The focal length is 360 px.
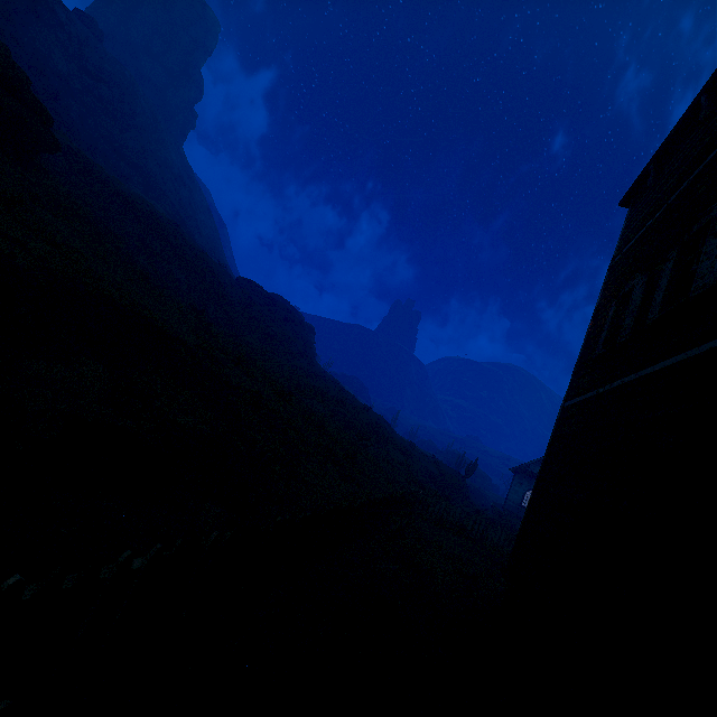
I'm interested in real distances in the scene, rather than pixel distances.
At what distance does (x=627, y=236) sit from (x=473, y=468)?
108 ft

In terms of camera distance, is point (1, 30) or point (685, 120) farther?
point (1, 30)

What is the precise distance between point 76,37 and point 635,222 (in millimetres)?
52795

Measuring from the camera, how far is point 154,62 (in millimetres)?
55469

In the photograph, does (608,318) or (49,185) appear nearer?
(608,318)

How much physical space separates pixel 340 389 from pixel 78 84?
40701mm

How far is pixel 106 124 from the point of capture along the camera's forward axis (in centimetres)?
3888

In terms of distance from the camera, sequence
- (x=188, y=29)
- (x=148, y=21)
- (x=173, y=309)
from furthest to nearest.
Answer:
(x=188, y=29) → (x=148, y=21) → (x=173, y=309)

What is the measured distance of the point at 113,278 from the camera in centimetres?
1112

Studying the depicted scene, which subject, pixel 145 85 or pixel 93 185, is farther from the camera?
pixel 145 85

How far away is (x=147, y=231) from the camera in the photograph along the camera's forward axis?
2561cm

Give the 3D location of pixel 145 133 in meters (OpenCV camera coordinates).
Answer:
(-26.70, -28.10, 44.84)

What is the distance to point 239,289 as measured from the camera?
128 feet

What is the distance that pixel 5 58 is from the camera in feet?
39.3

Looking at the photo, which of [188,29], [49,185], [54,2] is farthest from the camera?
[188,29]

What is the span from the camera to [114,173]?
1331 inches

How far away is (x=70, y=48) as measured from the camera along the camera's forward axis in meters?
34.8

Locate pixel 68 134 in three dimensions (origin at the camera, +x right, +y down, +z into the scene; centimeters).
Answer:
(-2423, -1870, 3000)

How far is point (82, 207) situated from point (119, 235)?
498cm

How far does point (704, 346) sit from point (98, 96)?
177 feet

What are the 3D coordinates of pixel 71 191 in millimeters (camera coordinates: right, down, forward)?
(-15092, -8796, 18828)

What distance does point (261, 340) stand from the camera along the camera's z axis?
34125 mm

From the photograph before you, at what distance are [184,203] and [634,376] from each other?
57.9 metres
